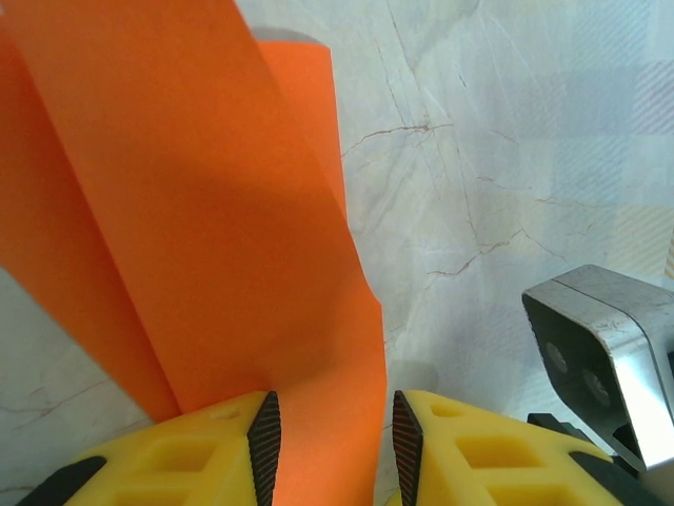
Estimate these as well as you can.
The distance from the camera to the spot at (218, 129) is 7.4 cm.
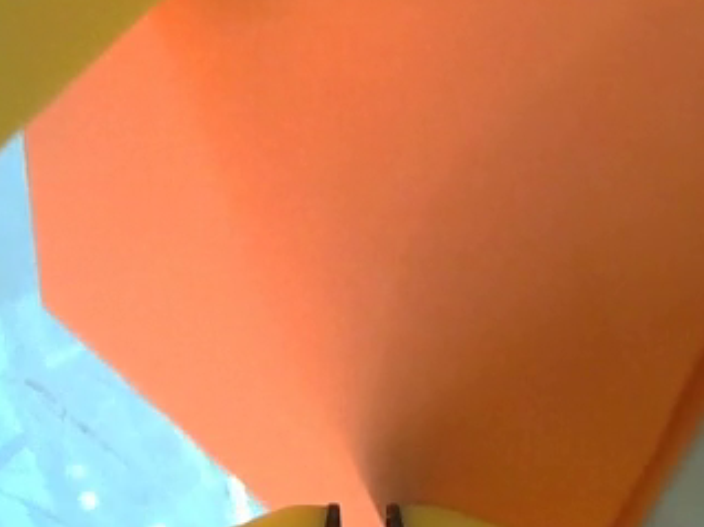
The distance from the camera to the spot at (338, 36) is 7.3 cm.
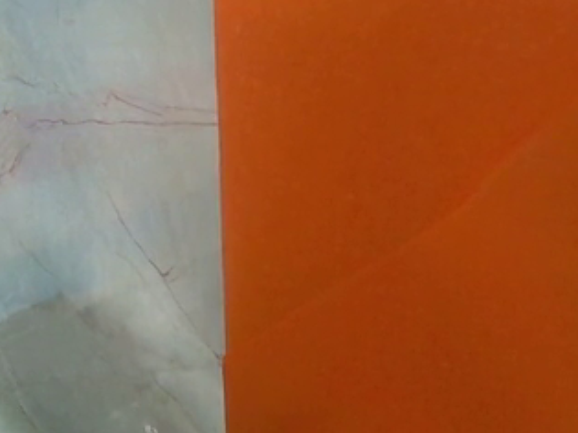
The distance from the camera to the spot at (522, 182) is 5.9 cm.
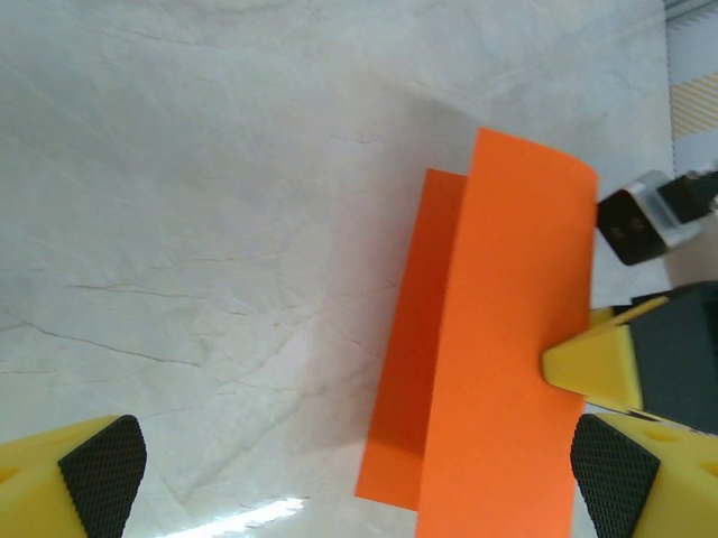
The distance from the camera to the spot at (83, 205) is 15.3 cm.
